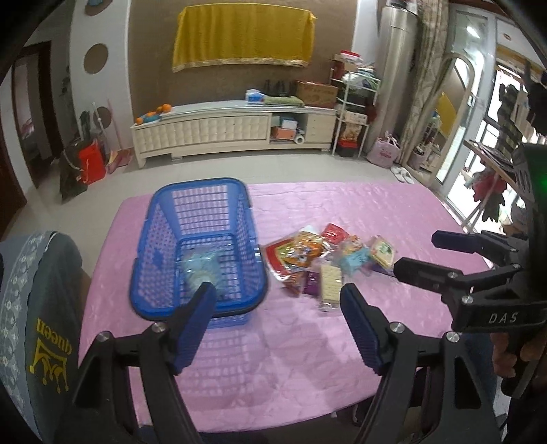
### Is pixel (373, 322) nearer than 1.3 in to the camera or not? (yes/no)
no

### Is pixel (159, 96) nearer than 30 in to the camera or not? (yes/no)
no

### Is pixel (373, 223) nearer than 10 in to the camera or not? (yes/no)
no

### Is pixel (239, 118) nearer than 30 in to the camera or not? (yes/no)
no

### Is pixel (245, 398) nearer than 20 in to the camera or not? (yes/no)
yes

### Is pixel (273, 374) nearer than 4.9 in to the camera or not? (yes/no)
no

